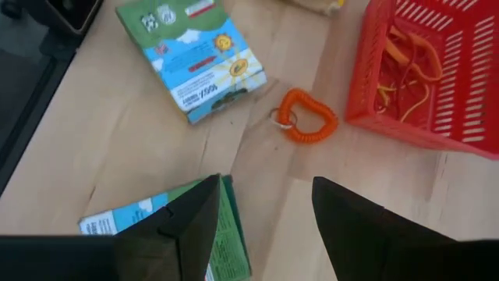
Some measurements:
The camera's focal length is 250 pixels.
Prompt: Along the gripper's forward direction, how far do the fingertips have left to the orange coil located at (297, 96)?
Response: 0.124m

